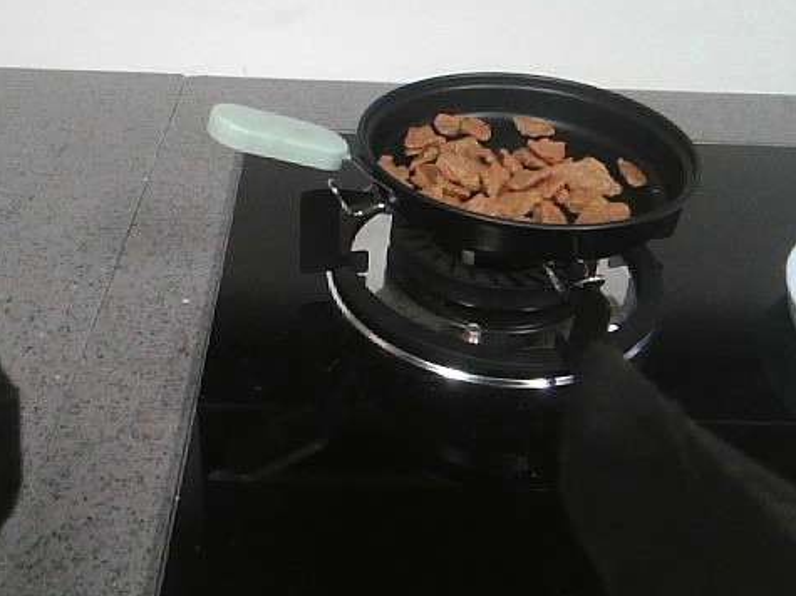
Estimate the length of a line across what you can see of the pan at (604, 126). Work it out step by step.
True size: about 20.8 cm
Opposite edges: (238, 149), (698, 180)
Size in the image = sqrt((698 - 238)^2 + (180 - 149)^2) = 461 px
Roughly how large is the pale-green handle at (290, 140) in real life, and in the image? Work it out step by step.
True size: about 6.2 cm
Opposite edges: (208, 121), (347, 153)
Size in the image = sqrt((347 - 208)^2 + (153 - 121)^2) = 143 px
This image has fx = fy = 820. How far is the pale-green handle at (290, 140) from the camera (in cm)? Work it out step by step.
Depth = focal length * true size / size in the image = 820 * 6.2 / 143 = 35.6 cm
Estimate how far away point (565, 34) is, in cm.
65.7
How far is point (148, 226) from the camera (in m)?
0.499
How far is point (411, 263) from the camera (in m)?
0.417
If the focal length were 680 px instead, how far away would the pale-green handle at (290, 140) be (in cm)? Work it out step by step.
Depth = focal length * true size / size in the image = 680 * 6.2 / 143 = 29.5 cm
